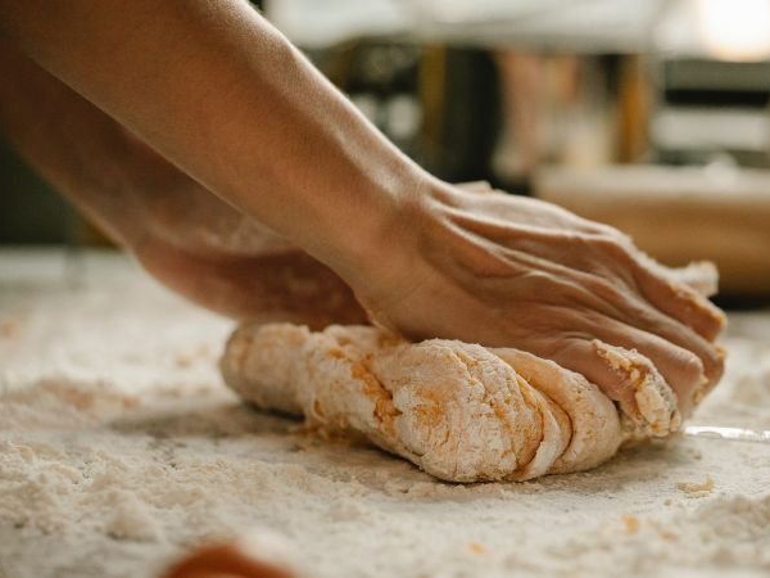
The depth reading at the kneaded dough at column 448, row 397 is 85.1 cm.
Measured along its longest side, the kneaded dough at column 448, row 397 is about 20.9 cm.
